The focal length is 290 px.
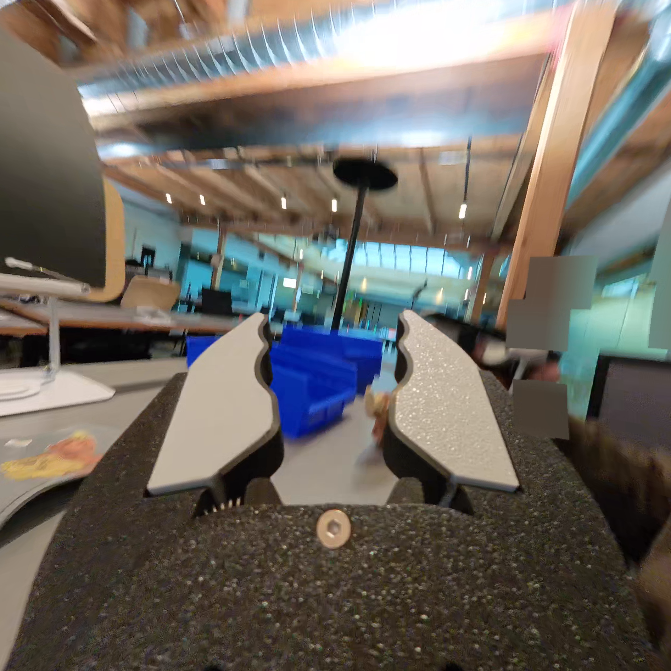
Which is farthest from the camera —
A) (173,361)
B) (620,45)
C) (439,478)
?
(620,45)

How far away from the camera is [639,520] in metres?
0.272

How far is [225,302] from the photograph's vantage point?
3436mm

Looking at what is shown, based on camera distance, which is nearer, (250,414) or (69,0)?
(250,414)

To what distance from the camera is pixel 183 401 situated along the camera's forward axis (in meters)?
0.081

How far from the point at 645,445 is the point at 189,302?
17.558 ft

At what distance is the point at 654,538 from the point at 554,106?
2.121 meters

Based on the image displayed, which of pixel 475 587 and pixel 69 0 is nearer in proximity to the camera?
pixel 475 587

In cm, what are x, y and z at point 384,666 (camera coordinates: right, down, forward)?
(0.6, 4.3, 3.7)

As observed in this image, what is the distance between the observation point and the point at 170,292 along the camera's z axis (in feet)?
6.687

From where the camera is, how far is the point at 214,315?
3.267 meters

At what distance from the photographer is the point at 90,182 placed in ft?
1.717

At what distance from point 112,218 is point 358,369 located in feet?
2.230

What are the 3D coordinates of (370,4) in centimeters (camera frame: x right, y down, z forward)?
(19.7, -182.6, 156.9)

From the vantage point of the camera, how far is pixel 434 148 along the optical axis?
143.22 inches

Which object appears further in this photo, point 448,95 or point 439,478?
point 448,95

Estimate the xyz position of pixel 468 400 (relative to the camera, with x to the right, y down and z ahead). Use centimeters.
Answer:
(3.7, 1.8, 8.0)

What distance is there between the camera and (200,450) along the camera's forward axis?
0.221ft

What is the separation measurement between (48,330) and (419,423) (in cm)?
191.1

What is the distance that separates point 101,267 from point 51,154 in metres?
0.190

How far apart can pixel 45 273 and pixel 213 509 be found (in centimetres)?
59.7

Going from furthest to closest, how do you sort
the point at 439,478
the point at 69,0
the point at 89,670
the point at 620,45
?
1. the point at 69,0
2. the point at 620,45
3. the point at 439,478
4. the point at 89,670

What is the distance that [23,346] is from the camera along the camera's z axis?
5.182 feet
